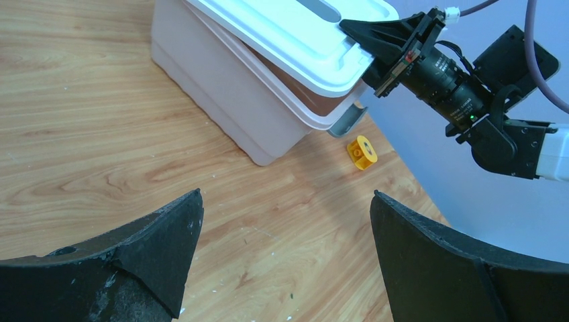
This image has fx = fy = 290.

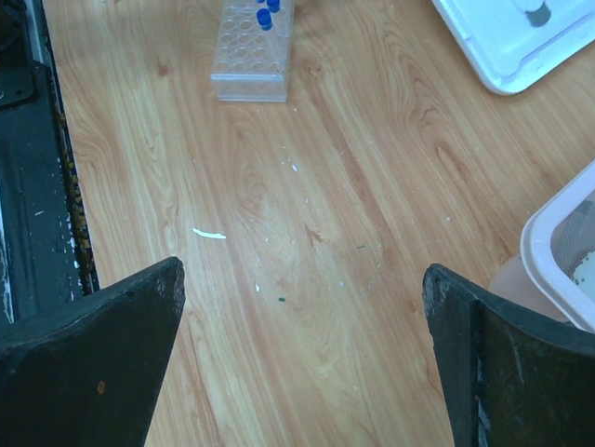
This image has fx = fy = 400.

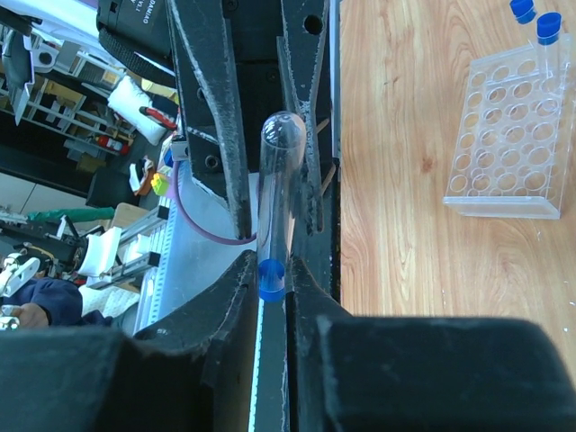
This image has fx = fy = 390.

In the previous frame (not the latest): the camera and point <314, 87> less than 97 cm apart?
Yes.
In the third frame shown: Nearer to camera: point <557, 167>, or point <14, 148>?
Point <557, 167>.
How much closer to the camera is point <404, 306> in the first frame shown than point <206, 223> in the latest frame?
62.1 cm.
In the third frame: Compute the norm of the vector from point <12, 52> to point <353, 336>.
About 77.3 cm.
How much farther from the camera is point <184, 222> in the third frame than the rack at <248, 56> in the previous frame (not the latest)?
38.9 cm.
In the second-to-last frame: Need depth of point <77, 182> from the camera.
About 42.1 cm.
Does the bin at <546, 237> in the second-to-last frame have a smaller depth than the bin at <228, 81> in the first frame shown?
Yes.
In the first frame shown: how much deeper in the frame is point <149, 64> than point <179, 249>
About 31.4 cm.
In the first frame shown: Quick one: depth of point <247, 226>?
About 37.5 cm.
